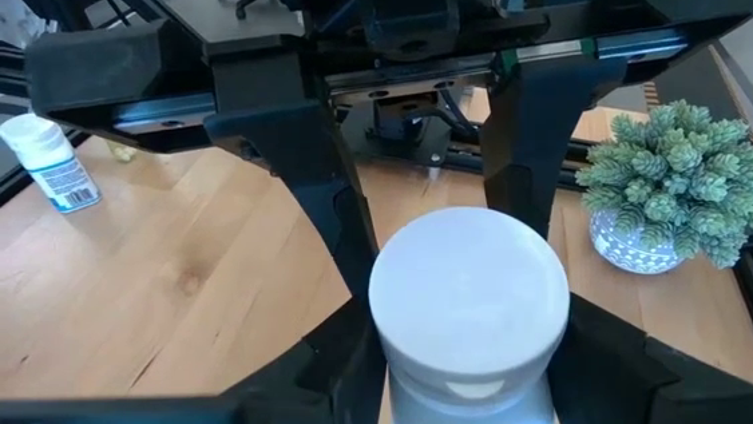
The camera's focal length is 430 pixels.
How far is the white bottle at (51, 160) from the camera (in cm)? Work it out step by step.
Real span ~ 4.1 cm
Edge pixels: (32, 176), (71, 146)
Span in the image = sqrt((71 - 32)**2 + (176 - 146)**2) = 49 px
Distance from the camera = focal length * real span / span in the image = 430 * 4.1 / 49 = 36.0 cm
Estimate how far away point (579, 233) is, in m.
0.438
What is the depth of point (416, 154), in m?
0.473
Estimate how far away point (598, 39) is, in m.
0.117
